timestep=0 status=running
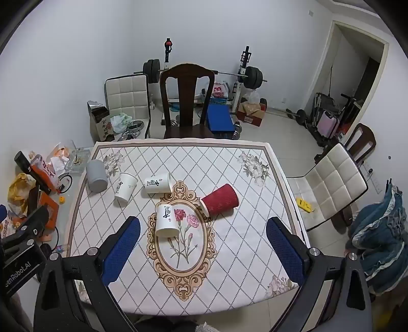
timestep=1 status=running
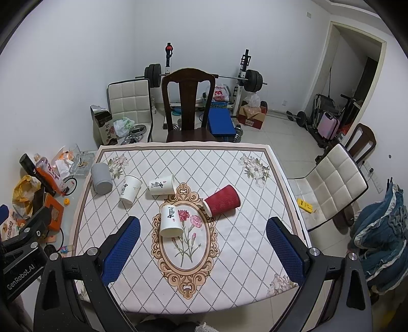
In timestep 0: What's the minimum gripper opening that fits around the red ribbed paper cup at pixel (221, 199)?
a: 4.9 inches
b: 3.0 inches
b
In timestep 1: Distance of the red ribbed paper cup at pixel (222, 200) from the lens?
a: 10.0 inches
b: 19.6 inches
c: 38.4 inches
b
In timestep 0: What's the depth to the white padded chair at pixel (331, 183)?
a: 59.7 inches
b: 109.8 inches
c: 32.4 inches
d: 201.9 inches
c
